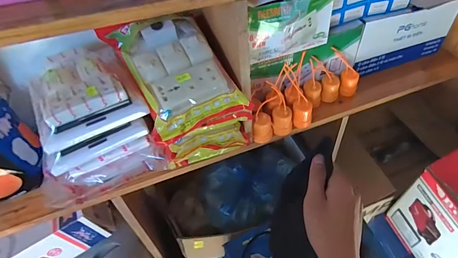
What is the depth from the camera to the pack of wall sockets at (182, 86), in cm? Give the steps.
Opposite edges: (94, 29), (250, 116)
Real size parallel to the image plane ≈ 28.0 cm
Apparent size = √((250 - 94)² + (116 - 29)²) = 179 px
Focal length ≈ 310 px
Depth = focal length × real size / apparent size = 310 × 28.0 / 179 = 48.5 cm
